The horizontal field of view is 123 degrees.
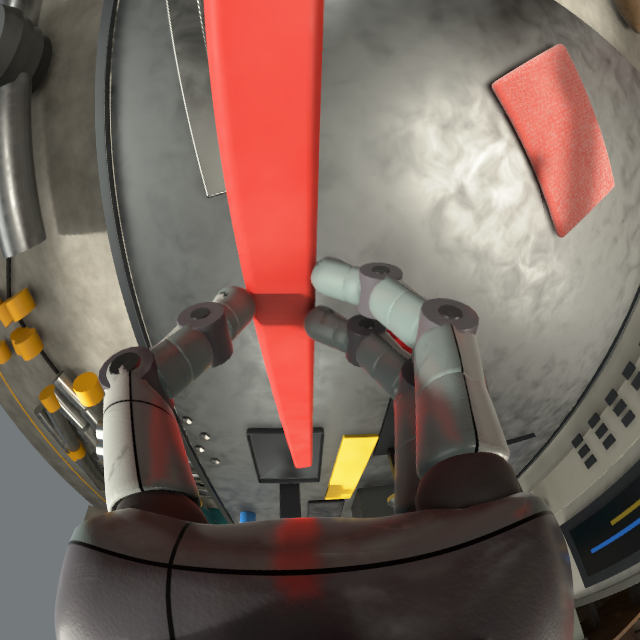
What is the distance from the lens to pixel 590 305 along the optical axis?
544 millimetres

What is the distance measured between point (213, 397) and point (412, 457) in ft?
1.918

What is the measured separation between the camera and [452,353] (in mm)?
62

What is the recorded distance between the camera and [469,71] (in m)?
0.287

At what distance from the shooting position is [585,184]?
1.176 ft

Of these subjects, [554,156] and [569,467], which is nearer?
[554,156]

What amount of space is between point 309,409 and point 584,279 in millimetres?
705

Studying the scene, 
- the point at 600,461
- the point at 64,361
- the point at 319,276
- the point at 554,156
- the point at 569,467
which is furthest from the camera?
the point at 64,361

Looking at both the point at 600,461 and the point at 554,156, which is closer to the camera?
the point at 554,156

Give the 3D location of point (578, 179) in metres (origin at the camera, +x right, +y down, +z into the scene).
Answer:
(0.475, -0.258, 0.354)

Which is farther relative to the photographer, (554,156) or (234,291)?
(554,156)

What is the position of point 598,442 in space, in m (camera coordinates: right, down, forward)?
(1.689, 0.743, 1.123)

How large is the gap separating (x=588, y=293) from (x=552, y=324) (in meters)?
0.138

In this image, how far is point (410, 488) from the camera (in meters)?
0.060

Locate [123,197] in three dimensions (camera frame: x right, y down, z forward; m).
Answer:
(-0.295, -0.184, 0.352)

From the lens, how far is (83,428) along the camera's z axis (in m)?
1.683

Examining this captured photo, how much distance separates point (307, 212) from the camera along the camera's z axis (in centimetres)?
9.4

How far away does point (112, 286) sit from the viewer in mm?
1292

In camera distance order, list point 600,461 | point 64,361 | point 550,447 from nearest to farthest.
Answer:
point 600,461, point 64,361, point 550,447

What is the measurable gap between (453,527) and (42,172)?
1836 millimetres

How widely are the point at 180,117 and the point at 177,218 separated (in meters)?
0.149

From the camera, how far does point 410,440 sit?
72 mm

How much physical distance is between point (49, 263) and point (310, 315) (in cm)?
186.2
